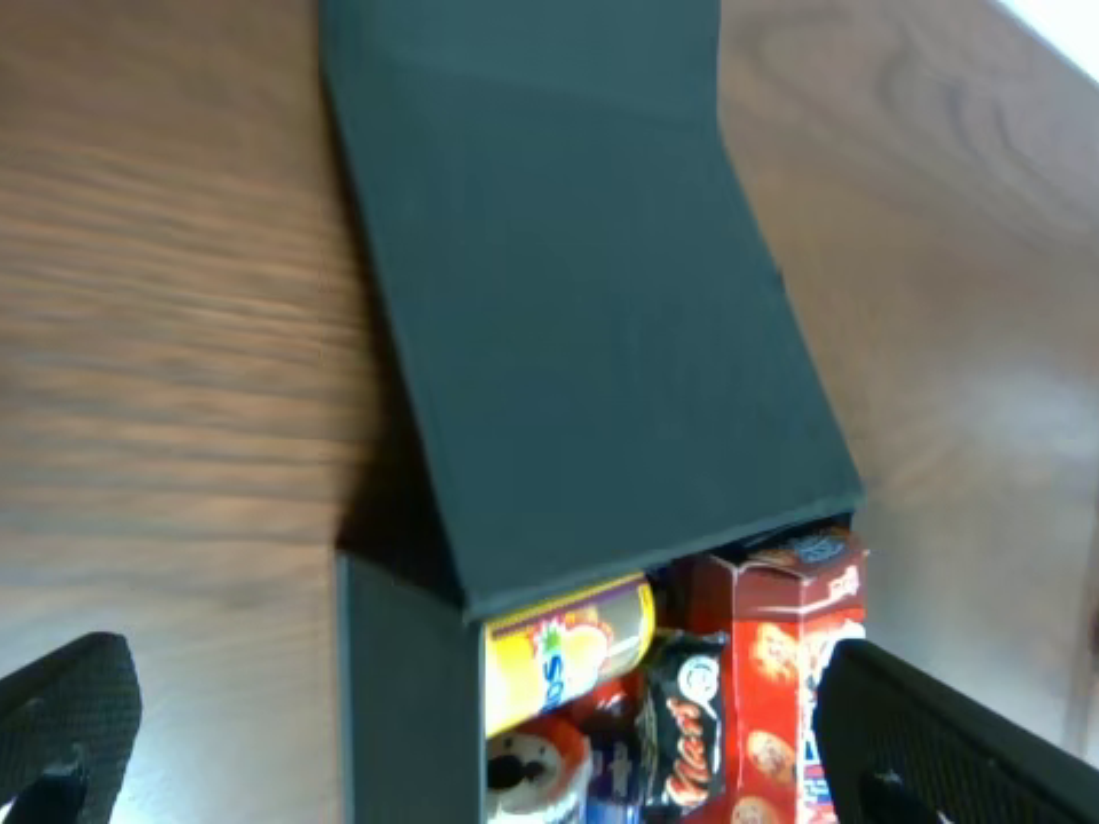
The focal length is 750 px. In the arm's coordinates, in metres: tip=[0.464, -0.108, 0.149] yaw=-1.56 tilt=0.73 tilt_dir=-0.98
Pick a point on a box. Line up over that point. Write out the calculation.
Box: pixel (614, 436)
Where the gripper would land: (150, 488)
Gap right in the picture ≈ 0.124 m
Gap up in the picture ≈ 0.016 m
Picture right, in the arm's axes = (cos(yaw), sin(yaw)) = (cos(-1.56), sin(-1.56)) = (0.011, -1.000)
Picture up, in the arm's axes = (-sin(yaw), cos(yaw)) = (1.000, 0.011)
Move = gap right × picture right + gap up × picture up = 0.124 × (0.011, -1.000) + 0.016 × (1.000, 0.011) = (0.017, -0.124) m
Target = tip + move = (0.464, -0.108) + (0.017, -0.124) = (0.481, -0.232) m
Distance to move = √(0.017² + (-0.124)²) = 0.125 m
Lined up to begin with (within 0.02 m)? 0.125 ≥ 0.02, so no
